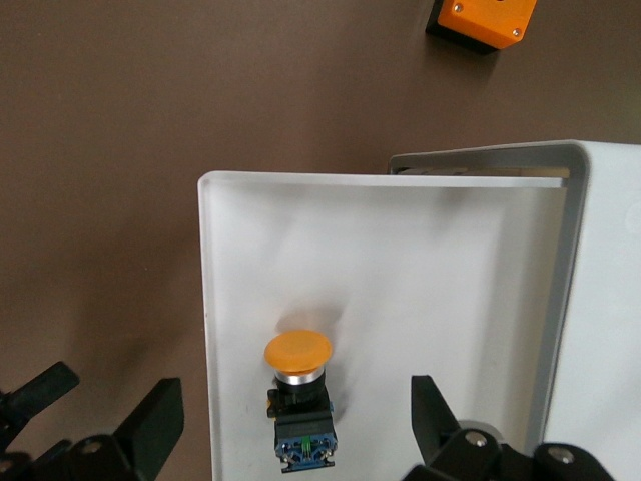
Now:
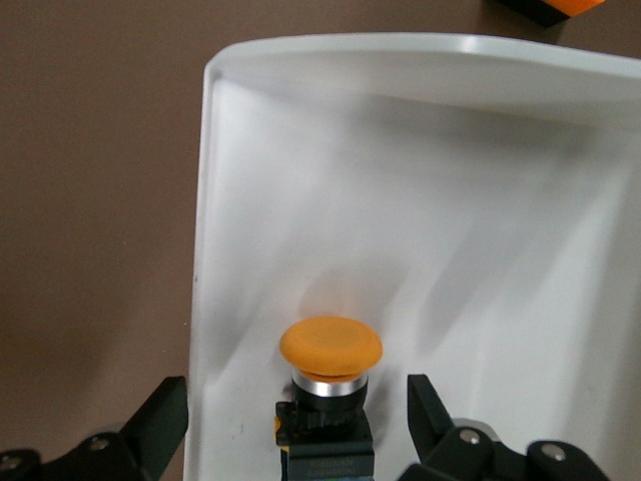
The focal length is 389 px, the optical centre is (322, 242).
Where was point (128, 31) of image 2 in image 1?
[131, 97]
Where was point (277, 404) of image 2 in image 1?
[269, 391]
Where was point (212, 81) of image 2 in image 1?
[204, 186]
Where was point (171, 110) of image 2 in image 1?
[172, 157]
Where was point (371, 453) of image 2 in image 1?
[330, 417]
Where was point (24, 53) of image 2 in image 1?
[51, 125]
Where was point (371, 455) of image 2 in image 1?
[330, 419]
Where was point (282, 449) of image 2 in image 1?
[273, 419]
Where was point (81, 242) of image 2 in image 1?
[110, 270]
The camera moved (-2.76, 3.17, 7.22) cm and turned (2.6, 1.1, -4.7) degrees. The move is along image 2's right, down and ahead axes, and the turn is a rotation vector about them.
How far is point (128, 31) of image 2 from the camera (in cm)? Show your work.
Same point in image 1: (131, 97)
Lens distortion: small
With the camera's turn undone = (131, 97) rotated by (-2.6, -1.1, 4.7) degrees = (137, 100)
Parallax in y = 100 − 31 = 69 px
Pixels from centre = 100 − 242 = -142 px
Depth = (focal length × move down − pixels from centre × move ahead) / parallax = (389 × 3.17 − (-142) × 7.22) / 69 = (1233.13 − (-1025.24)) / 69 = 2258.37 / 69 = 32.7 cm
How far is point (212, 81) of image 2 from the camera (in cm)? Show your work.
Same point in image 1: (204, 186)
Lens distortion: small
With the camera's turn undone = (204, 186) rotated by (-2.6, -1.1, 4.7) degrees = (201, 194)
Parallax in y = 194 − 81 = 113 px
Pixels from centre = 194 − 242 = -48 px
Depth = (focal length × move down − pixels from centre × move ahead) / parallax = (389 × 3.17 − (-48) × 7.22) / 113 = (1233.13 − (-346.56)) / 113 = 1579.69 / 113 = 14.0 cm
